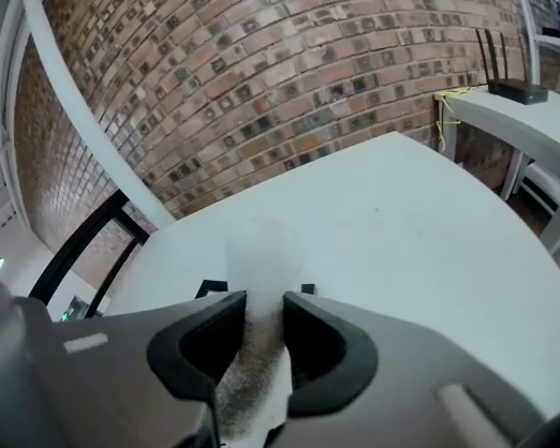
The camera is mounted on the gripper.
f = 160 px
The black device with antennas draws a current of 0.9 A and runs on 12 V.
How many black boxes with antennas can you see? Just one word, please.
One
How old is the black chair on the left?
I can't tell the chair's age from the photo.
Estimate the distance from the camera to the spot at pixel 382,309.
118 mm
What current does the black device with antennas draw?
It draws 0.9 A.
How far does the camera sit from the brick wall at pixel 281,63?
361 mm
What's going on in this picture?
A gripper with black fingertips is over a white table, with a pale, blurry object between its fingers and a brick wall behind.
